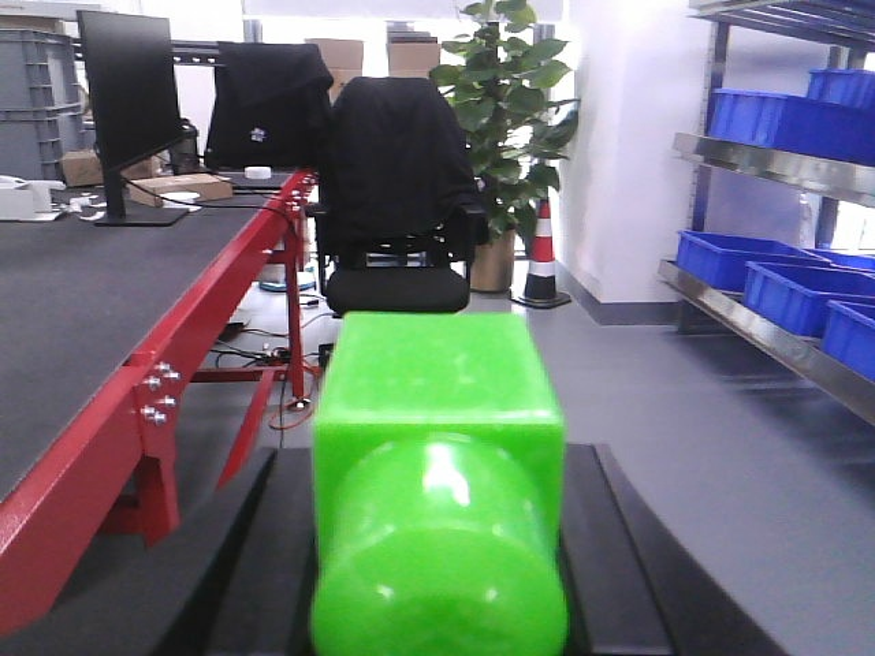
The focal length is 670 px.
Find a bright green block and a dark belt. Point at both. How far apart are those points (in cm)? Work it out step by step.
Bright green block: pixel (438, 397), depth ~ 9.2 cm
Dark belt: pixel (96, 315), depth ~ 103.3 cm
Difference in the image plane ~ 49.7 cm
Depth difference = 103.3 - 9.2 = 94.1 cm
Straight-line distance = sqrt(difference in the image plane**2 + depth difference**2) = sqrt(49.7**2 + 94.1**2) = 106.4 cm
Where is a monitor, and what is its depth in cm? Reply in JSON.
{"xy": [130, 111], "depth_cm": 163.8}
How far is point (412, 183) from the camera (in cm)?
262.6
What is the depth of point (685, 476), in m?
2.02
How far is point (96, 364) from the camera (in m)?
0.86
